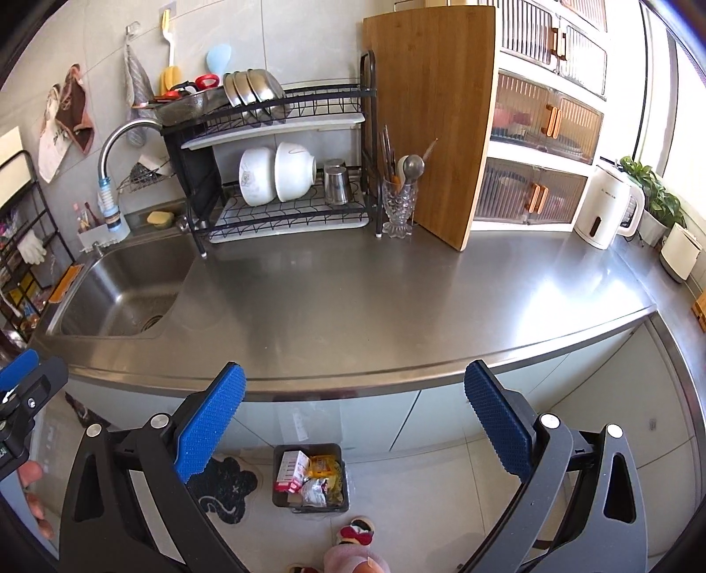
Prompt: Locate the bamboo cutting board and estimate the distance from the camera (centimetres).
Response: (435, 119), 42.5cm

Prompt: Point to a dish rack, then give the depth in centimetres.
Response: (283, 176), 55.2cm

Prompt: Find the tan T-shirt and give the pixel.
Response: I'd need a view that shows the tan T-shirt, and this one doesn't.

